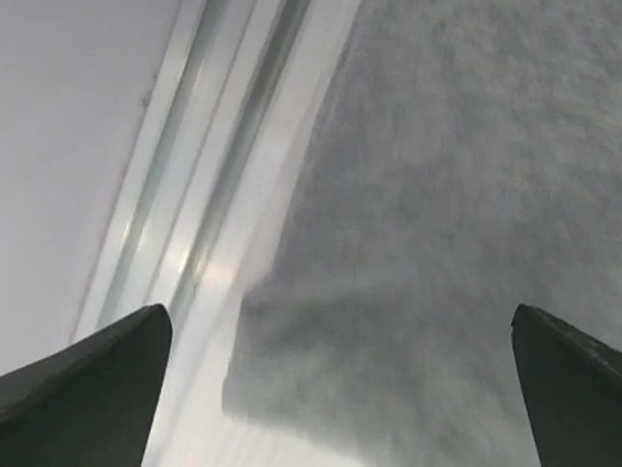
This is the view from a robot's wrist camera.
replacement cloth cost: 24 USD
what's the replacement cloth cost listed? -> The replacement cloth costs 24 USD.
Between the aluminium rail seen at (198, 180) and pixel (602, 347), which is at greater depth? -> the aluminium rail seen at (198, 180)
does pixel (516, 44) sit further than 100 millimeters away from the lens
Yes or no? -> yes
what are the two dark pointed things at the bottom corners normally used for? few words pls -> gripping and picking up objects
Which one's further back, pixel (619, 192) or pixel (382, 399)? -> pixel (382, 399)
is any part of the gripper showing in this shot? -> Yes, both gripper fingers are visible at the lower edges.
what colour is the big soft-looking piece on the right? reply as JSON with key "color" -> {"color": "grey"}
